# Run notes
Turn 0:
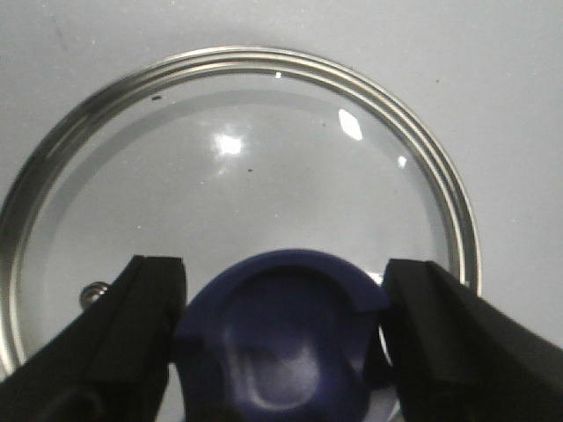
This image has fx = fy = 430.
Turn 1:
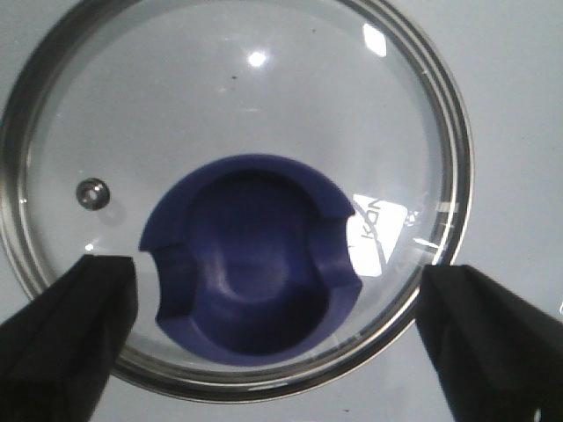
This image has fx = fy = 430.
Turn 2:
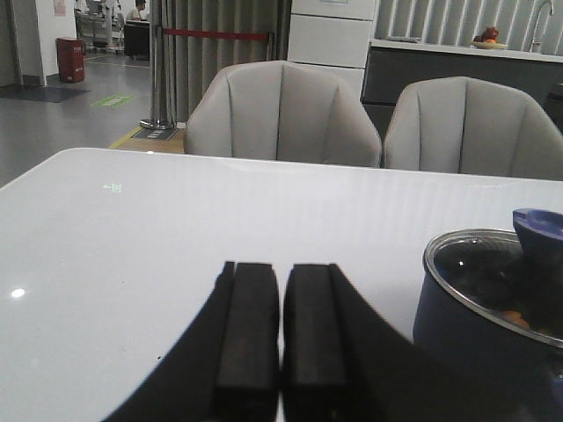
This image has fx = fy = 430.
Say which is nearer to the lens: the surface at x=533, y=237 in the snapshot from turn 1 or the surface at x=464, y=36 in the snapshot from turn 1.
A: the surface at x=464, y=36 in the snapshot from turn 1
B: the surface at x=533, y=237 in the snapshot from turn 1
A
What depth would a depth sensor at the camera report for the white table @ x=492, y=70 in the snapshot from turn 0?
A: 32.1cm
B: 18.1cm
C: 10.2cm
B
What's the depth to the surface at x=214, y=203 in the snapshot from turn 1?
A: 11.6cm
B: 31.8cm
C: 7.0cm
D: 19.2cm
A
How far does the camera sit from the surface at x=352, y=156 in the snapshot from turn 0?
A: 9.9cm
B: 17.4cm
B
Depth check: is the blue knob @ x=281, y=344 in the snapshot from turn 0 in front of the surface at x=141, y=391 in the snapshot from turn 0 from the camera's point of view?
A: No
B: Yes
A
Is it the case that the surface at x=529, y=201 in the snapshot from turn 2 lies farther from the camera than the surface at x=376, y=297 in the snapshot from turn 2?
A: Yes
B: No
A
